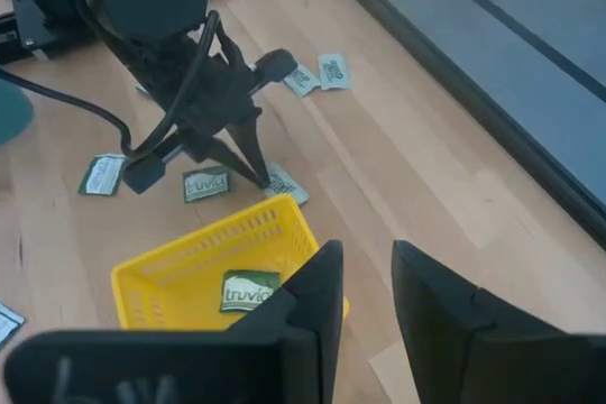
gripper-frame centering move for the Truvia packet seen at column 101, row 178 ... 0.25 m left, 0.06 m down
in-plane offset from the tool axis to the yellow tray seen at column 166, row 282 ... 0.15 m left, 0.12 m down
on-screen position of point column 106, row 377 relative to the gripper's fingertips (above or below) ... below
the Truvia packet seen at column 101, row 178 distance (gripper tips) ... 0.37 m
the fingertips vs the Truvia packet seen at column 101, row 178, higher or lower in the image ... lower
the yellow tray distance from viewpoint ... 0.31 m
